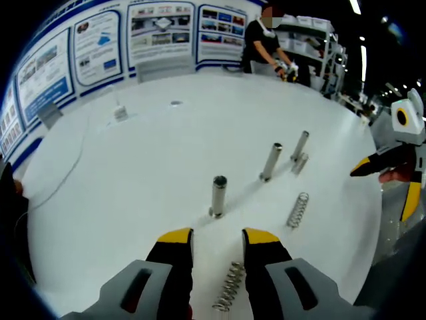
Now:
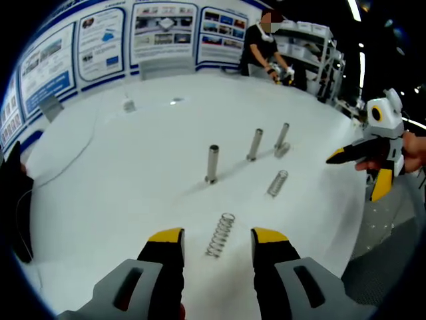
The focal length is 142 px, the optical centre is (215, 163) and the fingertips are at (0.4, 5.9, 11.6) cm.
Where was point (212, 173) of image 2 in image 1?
[218, 208]
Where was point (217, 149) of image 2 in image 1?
[223, 184]
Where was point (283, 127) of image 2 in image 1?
[302, 136]
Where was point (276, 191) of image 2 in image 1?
[297, 221]
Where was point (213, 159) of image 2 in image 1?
[219, 195]
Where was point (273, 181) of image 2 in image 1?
[293, 208]
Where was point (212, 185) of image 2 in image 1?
[217, 219]
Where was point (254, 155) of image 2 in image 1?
[269, 174]
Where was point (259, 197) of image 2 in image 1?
[278, 228]
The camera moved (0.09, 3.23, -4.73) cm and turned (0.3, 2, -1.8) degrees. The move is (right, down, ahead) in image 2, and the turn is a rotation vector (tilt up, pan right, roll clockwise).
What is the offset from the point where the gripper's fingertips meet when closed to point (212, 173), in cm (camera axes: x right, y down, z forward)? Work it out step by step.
Match in image 1: (218, 208)
Lens distortion: small
Without the rotation = (218, 208) rotated by (-0.3, -2, 1.8) degrees = (212, 209)
Parallax in y = 209 - 173 = 36 px
Pixels from centre = 209 - 163 = 46 px
Depth = (focal length × move down - pixels from centre × move ahead) / parallax = (142 × 3.23 - 46 × (-4.73)) / 36 = (458.66 - (-217.58)) / 36 = 676.24 / 36 = 18.8 cm
Right of the camera = (x - centre x) × depth / focal length = (212 - 215) × 18.8 / 142 = -0.4 cm
Down from the camera = (y - centre y) × depth / focal length = (173 - 163) × 18.8 / 142 = 1.3 cm
Offset = (right, down, depth) - fingertips = (-0.4, 1.3, 18.8) - (0.4, 5.9, 11.6) = (-0.8, -4.6, 7.2) cm
Would the fingertips close on that exact spot? no
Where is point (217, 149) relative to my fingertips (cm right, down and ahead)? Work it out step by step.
Match in image 1: (223, 184)
Lens distortion: small
Without the rotation = (223, 184) rotated by (-0.3, -2, 1.8) degrees = (217, 185)
Parallax in y = 185 - 149 = 36 px
Pixels from centre = 185 - 163 = 22 px
Depth = (focal length × move down - pixels from centre × move ahead) / parallax = (142 × 3.23 - 22 × (-4.73)) / 36 = (458.66 - (-104.06)) / 36 = 562.72 / 36 = 15.6 cm
Right of the camera = (x - centre x) × depth / focal length = (217 - 215) × 15.6 / 142 = 0.2 cm
Down from the camera = (y - centre y) × depth / focal length = (149 - 163) × 15.6 / 142 = -1.5 cm
Offset = (right, down, depth) - fingertips = (0.2, -1.5, 15.6) - (0.4, 5.9, 11.6) = (-0.2, -7.4, 4.0) cm
Would the fingertips close on that exact spot? no
